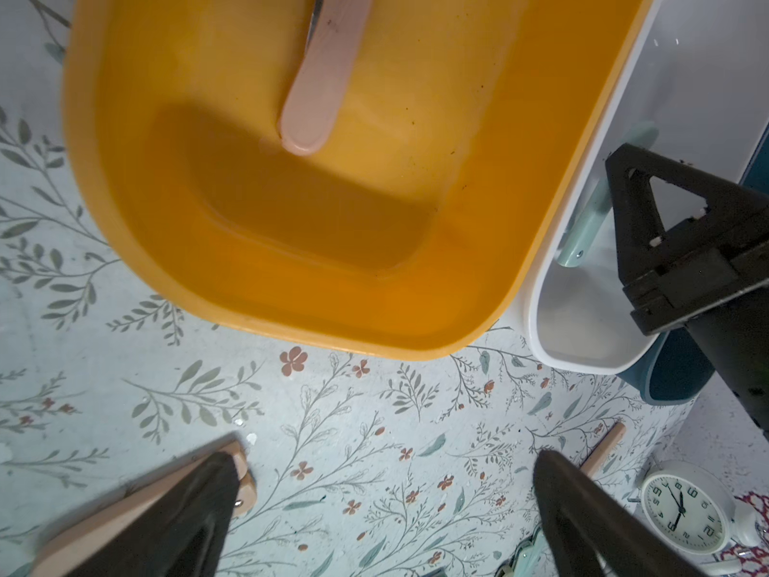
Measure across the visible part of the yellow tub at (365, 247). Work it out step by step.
True span ≈ 16.6 cm
Edge pixels: (77, 180), (568, 180)
Span in the image = 568 − 77 = 491 px
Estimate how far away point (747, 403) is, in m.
0.15
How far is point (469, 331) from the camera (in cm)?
14.9
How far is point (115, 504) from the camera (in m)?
0.17
